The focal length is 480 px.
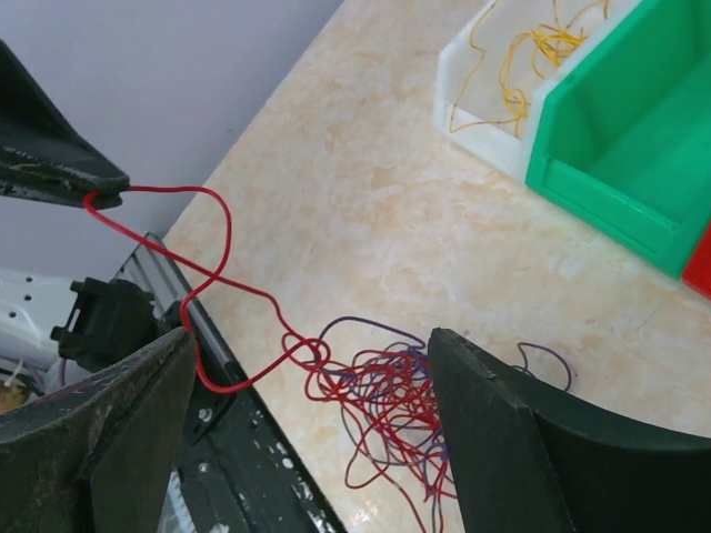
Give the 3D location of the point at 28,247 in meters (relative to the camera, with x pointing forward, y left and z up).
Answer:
(0.677, 0.484, 0.029)

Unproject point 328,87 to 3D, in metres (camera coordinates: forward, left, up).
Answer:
(0.640, 0.037, 0.239)

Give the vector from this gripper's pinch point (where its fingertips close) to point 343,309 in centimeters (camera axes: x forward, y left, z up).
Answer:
(29.7, -0.1, -1.8)

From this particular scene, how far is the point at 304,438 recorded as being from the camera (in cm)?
40.5

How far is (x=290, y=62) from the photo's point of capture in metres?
0.77

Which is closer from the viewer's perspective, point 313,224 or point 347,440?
point 347,440

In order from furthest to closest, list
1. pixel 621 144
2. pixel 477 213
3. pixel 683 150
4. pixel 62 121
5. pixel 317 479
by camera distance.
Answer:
pixel 477 213 → pixel 317 479 → pixel 621 144 → pixel 683 150 → pixel 62 121

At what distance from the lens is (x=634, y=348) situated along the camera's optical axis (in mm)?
295

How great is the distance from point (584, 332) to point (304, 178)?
36.4 centimetres

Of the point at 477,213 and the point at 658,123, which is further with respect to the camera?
the point at 477,213

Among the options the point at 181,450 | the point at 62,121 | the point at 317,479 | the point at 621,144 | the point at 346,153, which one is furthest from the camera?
the point at 346,153

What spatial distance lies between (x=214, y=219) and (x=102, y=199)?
524mm

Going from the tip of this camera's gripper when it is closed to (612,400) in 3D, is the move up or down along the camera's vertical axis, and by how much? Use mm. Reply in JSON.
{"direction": "down", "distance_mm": 57}

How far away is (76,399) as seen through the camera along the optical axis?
0.09 m

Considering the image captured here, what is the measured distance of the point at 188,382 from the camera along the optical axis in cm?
13.8

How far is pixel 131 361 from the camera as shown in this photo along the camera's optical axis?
0.350ft

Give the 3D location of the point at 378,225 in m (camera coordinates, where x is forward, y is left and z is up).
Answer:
(0.467, -0.021, 0.039)

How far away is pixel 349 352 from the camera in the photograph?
1.373 feet

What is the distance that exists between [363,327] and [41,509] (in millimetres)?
363

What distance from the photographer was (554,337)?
32.5cm

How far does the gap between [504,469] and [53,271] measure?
792 millimetres

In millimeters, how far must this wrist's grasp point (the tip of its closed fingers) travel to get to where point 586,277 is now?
248

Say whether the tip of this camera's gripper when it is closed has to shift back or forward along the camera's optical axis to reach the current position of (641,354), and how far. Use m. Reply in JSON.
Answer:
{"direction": "forward", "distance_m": 0.143}

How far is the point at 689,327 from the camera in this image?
285 mm

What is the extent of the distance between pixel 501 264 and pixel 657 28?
0.18 meters

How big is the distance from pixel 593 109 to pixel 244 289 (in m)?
0.38

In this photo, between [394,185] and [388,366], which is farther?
[394,185]
